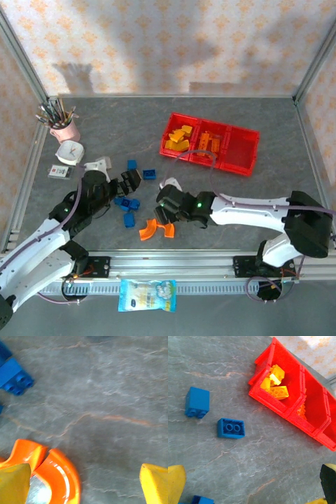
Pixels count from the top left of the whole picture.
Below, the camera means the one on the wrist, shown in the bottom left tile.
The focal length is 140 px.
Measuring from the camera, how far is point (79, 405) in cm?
16.9

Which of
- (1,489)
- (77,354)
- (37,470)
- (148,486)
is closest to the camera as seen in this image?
(1,489)

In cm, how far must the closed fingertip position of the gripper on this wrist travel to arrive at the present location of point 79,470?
7.2

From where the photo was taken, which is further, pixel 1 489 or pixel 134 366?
pixel 134 366

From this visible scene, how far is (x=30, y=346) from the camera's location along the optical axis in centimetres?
18.6

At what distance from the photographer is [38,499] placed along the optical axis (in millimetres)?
161

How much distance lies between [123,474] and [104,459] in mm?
27

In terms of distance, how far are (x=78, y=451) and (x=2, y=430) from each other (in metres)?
0.10

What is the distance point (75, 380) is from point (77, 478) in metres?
0.12

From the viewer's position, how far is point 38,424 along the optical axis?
6.76 inches

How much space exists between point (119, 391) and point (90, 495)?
0.13 metres

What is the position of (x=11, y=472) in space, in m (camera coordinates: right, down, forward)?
(-0.041, 0.029, 0.077)

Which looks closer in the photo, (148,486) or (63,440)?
(148,486)

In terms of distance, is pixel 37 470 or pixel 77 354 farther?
pixel 77 354

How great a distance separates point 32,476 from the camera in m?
0.16

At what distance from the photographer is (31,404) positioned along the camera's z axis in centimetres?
17.5

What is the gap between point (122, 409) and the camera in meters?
0.16

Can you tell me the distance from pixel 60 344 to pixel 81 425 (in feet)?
0.37

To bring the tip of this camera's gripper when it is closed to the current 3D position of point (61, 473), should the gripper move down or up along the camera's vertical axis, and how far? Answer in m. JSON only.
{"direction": "down", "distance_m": 0.024}

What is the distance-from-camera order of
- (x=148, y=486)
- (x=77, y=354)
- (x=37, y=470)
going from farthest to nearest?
(x=77, y=354)
(x=37, y=470)
(x=148, y=486)

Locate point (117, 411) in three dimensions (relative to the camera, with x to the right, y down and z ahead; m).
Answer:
(0.040, -0.009, 0.164)

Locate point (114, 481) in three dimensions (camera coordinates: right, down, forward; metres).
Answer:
(0.035, 0.070, 0.155)

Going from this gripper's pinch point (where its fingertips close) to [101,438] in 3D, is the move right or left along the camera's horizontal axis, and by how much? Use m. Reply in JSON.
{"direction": "right", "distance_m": 0.019}

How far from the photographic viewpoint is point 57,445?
166mm

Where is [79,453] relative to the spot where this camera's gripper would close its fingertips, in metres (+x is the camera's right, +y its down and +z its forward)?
(-0.006, 0.006, 0.069)

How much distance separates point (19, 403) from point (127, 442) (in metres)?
0.14

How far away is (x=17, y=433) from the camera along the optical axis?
0.17 metres
